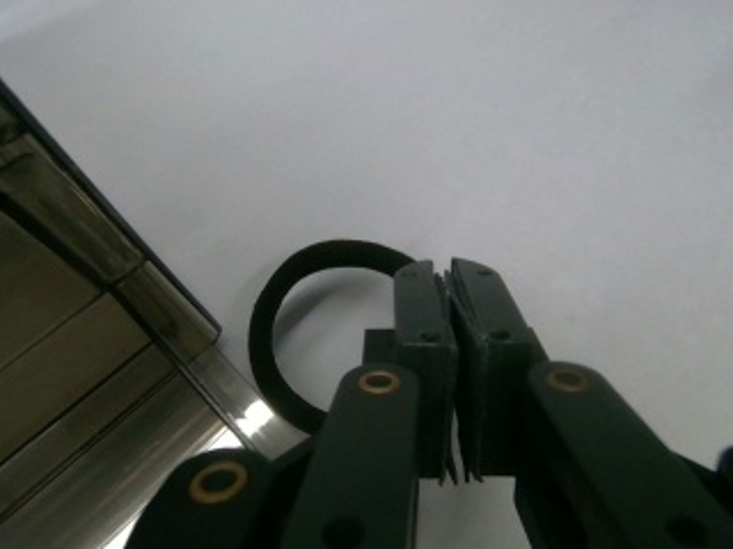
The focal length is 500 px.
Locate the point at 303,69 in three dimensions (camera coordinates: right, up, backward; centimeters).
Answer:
(-2.0, 6.6, -16.0)

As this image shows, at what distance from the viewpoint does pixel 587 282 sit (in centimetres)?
12.6

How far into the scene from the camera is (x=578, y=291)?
0.125 metres

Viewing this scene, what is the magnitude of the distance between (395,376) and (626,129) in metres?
0.127

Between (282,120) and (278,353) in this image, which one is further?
(282,120)

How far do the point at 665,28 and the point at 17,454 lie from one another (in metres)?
0.219

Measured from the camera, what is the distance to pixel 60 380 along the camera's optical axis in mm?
91

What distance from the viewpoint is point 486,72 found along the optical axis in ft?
0.519

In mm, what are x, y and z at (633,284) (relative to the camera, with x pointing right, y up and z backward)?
(70, -3, -126)

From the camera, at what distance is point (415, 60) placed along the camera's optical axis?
0.528 feet

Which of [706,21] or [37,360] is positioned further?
[706,21]

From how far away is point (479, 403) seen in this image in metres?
0.069

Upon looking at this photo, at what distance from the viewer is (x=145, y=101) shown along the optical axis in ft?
0.508

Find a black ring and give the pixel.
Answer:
[276, 332]

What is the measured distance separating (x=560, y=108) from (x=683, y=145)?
1.51 inches

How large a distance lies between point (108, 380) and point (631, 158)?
0.147 metres

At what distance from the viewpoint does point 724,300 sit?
12.3 centimetres

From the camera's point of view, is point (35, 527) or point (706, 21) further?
point (706, 21)
